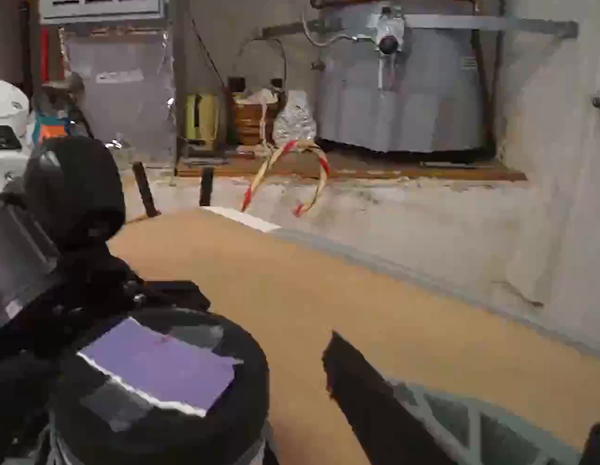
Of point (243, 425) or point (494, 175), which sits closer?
point (243, 425)

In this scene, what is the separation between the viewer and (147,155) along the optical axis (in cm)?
145.4

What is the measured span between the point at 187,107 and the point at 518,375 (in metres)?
1.422

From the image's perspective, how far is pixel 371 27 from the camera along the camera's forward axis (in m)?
1.447

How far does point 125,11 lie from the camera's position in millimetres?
1170

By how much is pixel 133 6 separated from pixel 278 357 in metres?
1.212

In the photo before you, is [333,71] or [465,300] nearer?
[465,300]

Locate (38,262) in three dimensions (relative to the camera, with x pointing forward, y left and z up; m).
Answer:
(0.156, 0.098, -0.011)

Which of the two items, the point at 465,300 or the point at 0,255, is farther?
the point at 465,300

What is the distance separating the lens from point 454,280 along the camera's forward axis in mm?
1646

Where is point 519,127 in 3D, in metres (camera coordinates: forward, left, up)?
(1.620, -0.746, 0.350)

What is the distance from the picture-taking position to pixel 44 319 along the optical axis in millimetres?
152

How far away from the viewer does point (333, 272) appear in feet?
1.293

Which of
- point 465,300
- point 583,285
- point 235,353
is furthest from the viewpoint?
point 583,285

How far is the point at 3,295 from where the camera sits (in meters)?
0.147

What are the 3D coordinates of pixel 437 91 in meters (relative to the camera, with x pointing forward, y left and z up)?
(1.489, -0.433, 0.437)

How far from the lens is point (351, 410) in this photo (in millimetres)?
106

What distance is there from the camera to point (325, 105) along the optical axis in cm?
165.4

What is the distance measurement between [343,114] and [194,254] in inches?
50.53

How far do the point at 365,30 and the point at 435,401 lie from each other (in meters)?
1.542

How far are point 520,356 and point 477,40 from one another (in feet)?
4.654

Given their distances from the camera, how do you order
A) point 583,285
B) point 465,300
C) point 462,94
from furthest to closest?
point 462,94 > point 583,285 > point 465,300

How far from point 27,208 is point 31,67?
171.5 centimetres
